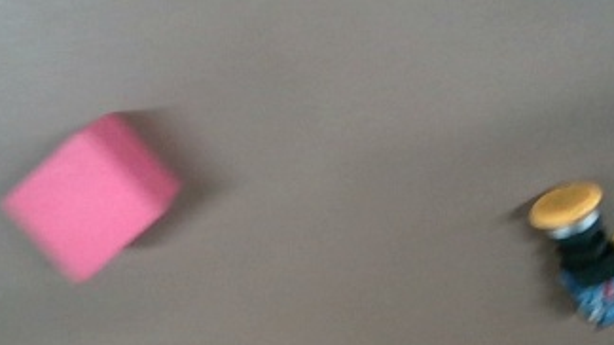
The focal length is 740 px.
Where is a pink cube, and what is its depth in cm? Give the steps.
Location: (91, 198)
Edge pixels: (38, 247), (149, 147)
Size in the image = √((149 − 38)² + (247 − 147)²) = 149 px
Actual size ≈ 7.8 cm
Distance = focal length × actual size / size in the image = 740 × 7.8 / 149 = 38.7 cm
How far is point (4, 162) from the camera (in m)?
0.43
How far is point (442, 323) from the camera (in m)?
0.45
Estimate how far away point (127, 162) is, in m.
0.38
